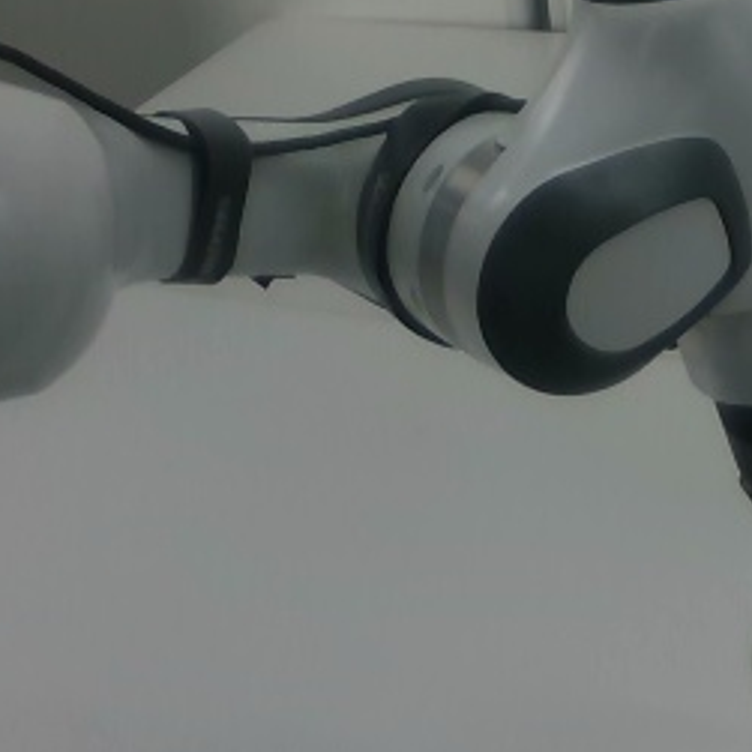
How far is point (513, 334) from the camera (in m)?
0.65
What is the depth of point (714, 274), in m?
0.67
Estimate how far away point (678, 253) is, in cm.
65.5
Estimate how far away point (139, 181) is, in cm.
65.5
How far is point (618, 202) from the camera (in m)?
0.64
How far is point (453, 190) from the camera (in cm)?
66.8
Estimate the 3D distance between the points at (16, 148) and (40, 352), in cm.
6.2
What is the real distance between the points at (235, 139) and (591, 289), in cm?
15.4
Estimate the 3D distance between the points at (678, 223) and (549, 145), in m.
0.05
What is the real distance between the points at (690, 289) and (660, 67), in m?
0.08
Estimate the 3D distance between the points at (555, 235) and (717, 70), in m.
0.09
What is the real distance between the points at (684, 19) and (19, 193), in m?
0.25
